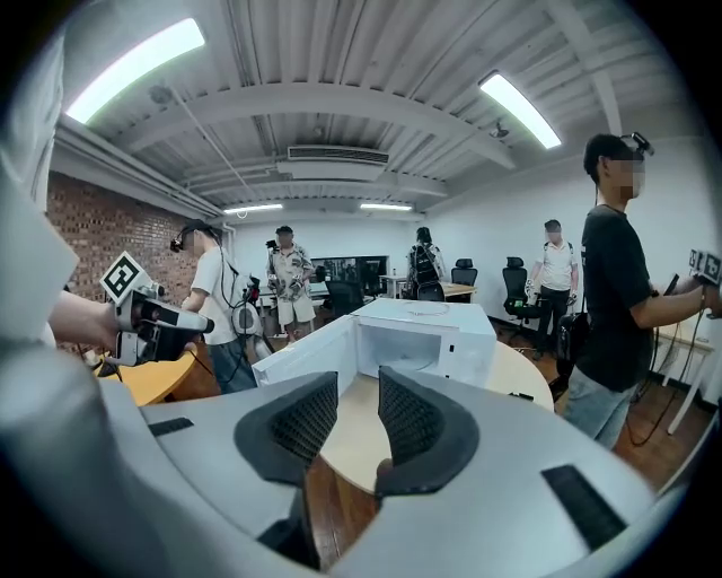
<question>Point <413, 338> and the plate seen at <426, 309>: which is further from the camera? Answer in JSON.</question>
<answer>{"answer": "point <413, 338>"}</answer>
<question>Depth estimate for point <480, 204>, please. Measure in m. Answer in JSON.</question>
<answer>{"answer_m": 2.65}</answer>
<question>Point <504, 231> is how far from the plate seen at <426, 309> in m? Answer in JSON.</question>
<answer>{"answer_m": 2.99}</answer>
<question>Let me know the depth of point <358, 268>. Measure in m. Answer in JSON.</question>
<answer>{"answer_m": 4.67}</answer>
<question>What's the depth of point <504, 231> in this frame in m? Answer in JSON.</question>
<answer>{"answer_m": 2.29}</answer>
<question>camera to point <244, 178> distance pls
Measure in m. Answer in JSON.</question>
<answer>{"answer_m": 2.25}</answer>
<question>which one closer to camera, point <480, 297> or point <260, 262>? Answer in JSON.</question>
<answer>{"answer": "point <480, 297>"}</answer>
